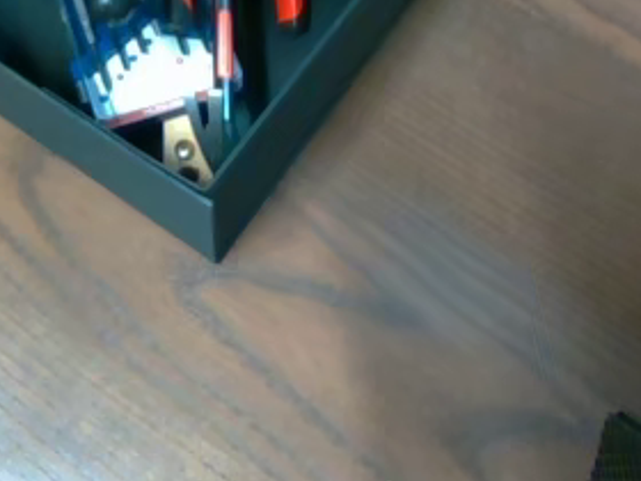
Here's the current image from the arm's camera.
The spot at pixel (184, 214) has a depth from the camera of 0.302 metres.
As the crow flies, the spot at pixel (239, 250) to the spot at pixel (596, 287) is 0.165 metres.
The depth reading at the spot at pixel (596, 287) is 0.360 metres.
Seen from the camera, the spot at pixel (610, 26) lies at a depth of 0.409 metres.
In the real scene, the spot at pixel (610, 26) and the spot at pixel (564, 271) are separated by 0.142 metres, point to point.
